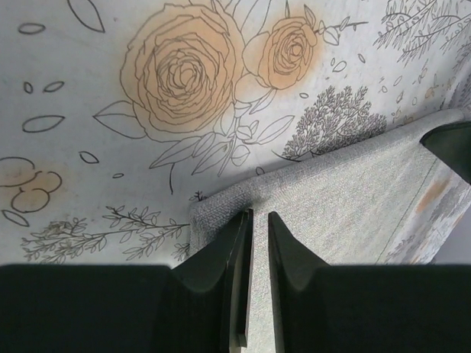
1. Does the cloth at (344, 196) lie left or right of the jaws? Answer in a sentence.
In this image, the cloth at (344, 196) sits on the gripper's right.
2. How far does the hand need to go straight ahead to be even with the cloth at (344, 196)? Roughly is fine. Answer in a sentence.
Along the gripper's pointing direction, the cloth at (344, 196) lies ahead of the fingertips by 0.04 m.
